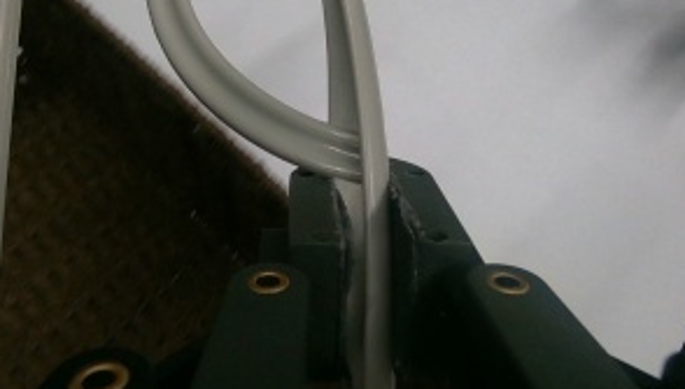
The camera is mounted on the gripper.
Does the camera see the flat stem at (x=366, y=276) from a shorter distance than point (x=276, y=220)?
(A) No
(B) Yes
B
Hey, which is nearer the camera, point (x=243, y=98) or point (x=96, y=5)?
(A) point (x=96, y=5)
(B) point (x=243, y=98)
B
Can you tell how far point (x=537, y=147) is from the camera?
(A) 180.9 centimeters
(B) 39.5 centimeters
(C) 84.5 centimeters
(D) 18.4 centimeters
B
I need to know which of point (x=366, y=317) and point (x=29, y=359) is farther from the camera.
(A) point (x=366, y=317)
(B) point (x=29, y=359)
B
